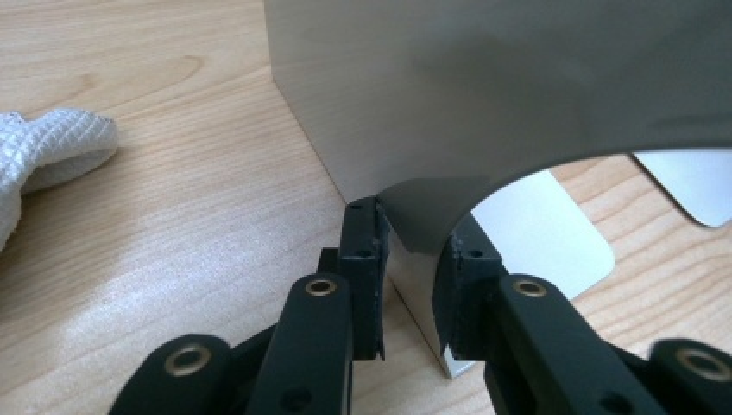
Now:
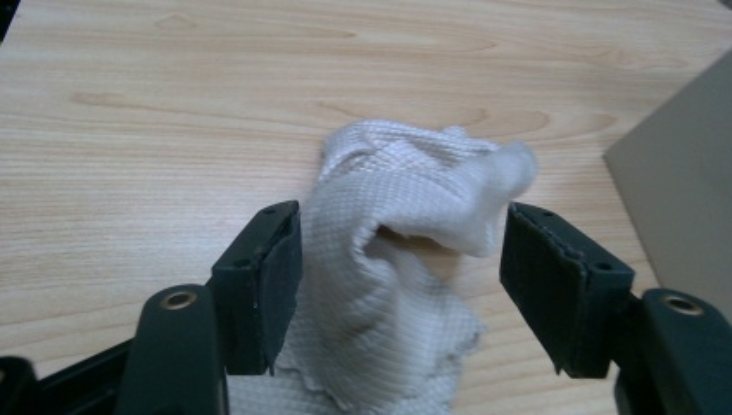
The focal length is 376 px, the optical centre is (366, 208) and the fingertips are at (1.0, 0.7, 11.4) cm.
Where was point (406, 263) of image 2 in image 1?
out of view
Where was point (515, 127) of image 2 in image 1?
[143, 87]
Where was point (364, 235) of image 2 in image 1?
out of view
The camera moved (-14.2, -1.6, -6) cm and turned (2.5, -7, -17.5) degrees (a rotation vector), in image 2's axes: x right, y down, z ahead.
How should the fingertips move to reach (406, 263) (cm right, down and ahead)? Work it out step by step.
Match in image 1: out of view, so can't triangulate
Estimated depth ~ 15.7 cm
Right of the camera = (x - centre x) * depth / focal length = (406 - 366) * 15.7 / 376 = 1.7 cm
Down from the camera = (y - centre y) * depth / focal length = (263 - 208) * 15.7 / 376 = 2.3 cm
Offset = (right, down, depth) - fingertips = (1.7, 2.3, 15.7) - (1.0, 0.7, 11.4) = (0.7, 1.6, 4.3) cm
Between the fingers? no
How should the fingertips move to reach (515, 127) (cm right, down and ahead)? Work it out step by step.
Match in image 1: (143, 87)
Lens distortion: small
Without the rotation = (143, 87) rotated by (-2.5, 7, 17.5) degrees = (243, 60)
Parallax in x = 243 - 515 = -272 px
Pixels from centre = 243 - 366 = -123 px
Depth = (focal length * move right - pixels from centre * move ahead) / parallax = (376 * (-14.2) - (-123) * (-6)) / (-272) = (-5339.2 - 738) / (-272) = -6077.2 / (-272) = 22.3 cm
Right of the camera = (x - centre x) * depth / focal length = (515 - 366) * 22.3 / 376 = 8.8 cm
Down from the camera = (y - centre y) * depth / focal length = (127 - 208) * 22.3 / 376 = -4.8 cm
Offset = (right, down, depth) - fingertips = (8.8, -4.8, 22.3) - (1.0, 0.7, 11.4) = (7.8, -5.5, 10.9) cm
Between the fingers? no
